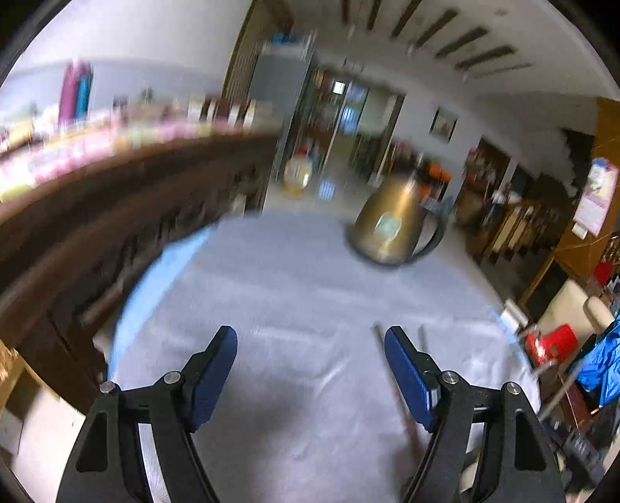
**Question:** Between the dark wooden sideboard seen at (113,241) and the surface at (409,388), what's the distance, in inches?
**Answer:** 13.3 inches or so.

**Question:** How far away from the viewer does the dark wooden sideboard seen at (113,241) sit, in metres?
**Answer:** That's 0.233 metres.

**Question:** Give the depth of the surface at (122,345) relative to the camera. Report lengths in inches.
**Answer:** Somewhere near 8.3 inches.

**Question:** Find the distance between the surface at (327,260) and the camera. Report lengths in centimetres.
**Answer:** Depth: 52.2 centimetres.

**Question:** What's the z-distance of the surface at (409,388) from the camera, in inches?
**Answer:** About 3.0 inches.

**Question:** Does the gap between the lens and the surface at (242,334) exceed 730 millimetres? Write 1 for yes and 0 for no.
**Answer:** 0

